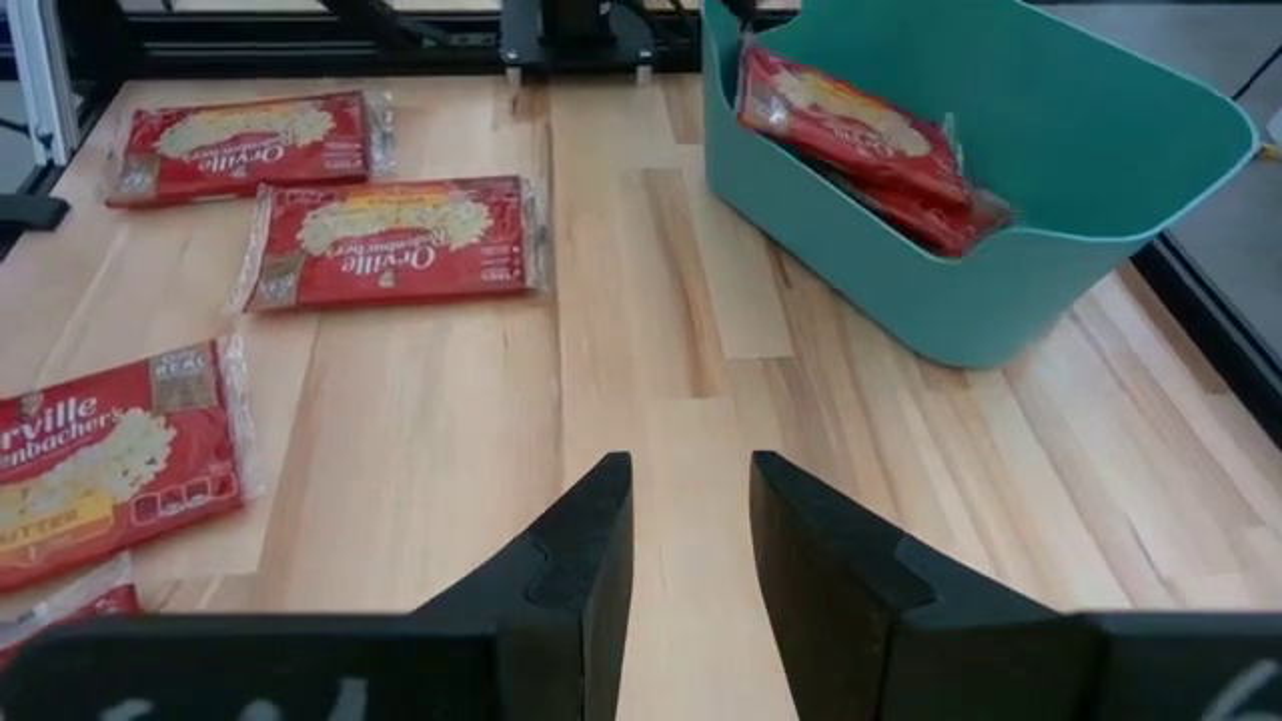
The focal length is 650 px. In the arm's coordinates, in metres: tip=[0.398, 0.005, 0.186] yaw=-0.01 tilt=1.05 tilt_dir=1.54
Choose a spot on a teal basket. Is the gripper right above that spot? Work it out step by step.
Teal basket: at (1106, 141)
Spot straight below the gripper: (642, 718)
Gap right in the image ≈ 0.273 m
Gap up in the image ≈ 0.291 m
Image right, in the arm's axes = (cos(yaw), sin(yaw)) = (cos(-0.01), sin(-0.01)) = (1.000, -0.010)
Image up, in the arm's axes = (-sin(yaw), cos(yaw)) = (0.010, 1.000)
Move = gap right * image right + gap up * image up = 0.273 * (1.000, -0.010) + 0.291 * (0.010, 1.000) = (0.276, 0.288) m
Target = tip + move = (0.398, 0.005) + (0.276, 0.288) = (0.674, 0.293) m
Length of the move = sqrt(0.276^2 + 0.288^2) = 0.399 m
Lined up (within 0.02 m)? 0.399 >= 0.02, so no
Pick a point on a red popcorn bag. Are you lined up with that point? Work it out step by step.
Red popcorn bag: at (127, 441)
Spot straight below the gripper: (642, 718)
Gap right in the image ≈ -0.245 m
Gap up in the image ≈ 0.111 m
Image right, in the arm's axes = (cos(yaw), sin(yaw)) = (cos(-0.01), sin(-0.01)) = (1.000, -0.010)
Image up, in the arm's axes = (-sin(yaw), cos(yaw)) = (0.010, 1.000)
Move = gap right * image right + gap up * image up = -0.245 * (1.000, -0.010) + 0.111 * (0.010, 1.000) = (-0.244, 0.113) m
Target = tip + move = (0.398, 0.005) + (-0.244, 0.113) = (0.154, 0.118) m
Length of the move = sqrt((-0.244)^2 + 0.113^2) = 0.269 m
Lined up (within 0.02 m)? 0.269 >= 0.02, so no
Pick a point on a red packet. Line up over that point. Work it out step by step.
Red packet: at (385, 243)
Spot straight below the gripper: (642, 718)
Gap right in the image ≈ -0.156 m
Gap up in the image ≈ 0.251 m
Image right, in the arm's axes = (cos(yaw), sin(yaw)) = (cos(-0.01), sin(-0.01)) = (1.000, -0.010)
Image up, in the arm's axes = (-sin(yaw), cos(yaw)) = (0.010, 1.000)
Move = gap right * image right + gap up * image up = -0.156 * (1.000, -0.010) + 0.251 * (0.010, 1.000) = (-0.153, 0.253) m
Target = tip + move = (0.398, 0.005) + (-0.153, 0.253) = (0.245, 0.258) m
Length of the move = sqrt((-0.153)^2 + 0.253^2) = 0.296 m
Lined up before the move (within 0.02 m)? 0.296 >= 0.02, so no
